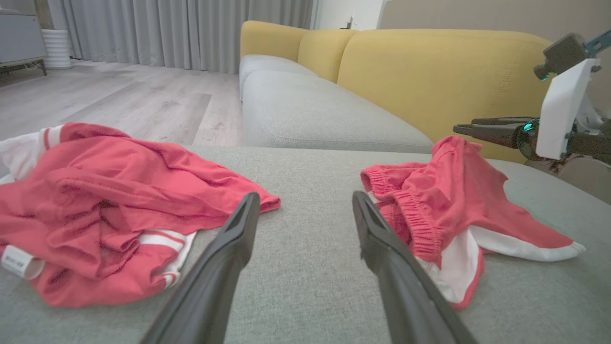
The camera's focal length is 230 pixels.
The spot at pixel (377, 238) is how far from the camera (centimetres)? I'd estimate 7.9 cm.
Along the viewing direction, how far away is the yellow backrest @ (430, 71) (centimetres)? It's roughly 80.8 cm from the lens.
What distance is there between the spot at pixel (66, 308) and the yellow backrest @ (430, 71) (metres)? Around 1.011 m.
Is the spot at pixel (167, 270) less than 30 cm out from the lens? Yes
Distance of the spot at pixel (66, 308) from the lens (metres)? It's about 0.140 m away.
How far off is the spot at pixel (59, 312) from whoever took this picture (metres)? That's 0.138 m.
